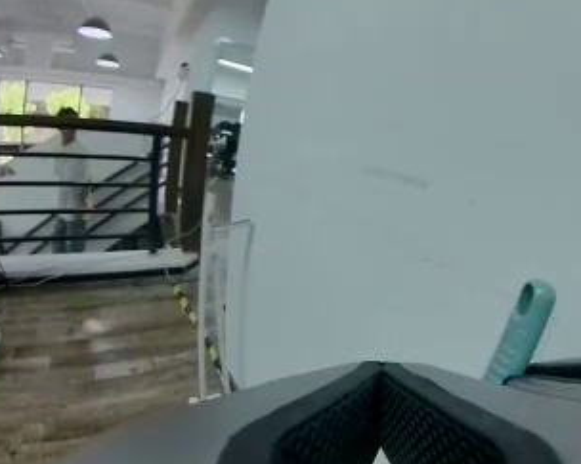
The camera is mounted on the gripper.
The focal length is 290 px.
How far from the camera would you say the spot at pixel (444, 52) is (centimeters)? approximately 30.5cm
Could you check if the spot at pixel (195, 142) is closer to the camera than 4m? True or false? true
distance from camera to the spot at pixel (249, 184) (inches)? approximately 34.7in
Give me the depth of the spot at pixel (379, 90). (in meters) approximately 0.414m
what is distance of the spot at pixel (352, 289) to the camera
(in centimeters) approximately 47.7cm
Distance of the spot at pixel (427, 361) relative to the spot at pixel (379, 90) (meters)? approximately 0.418m
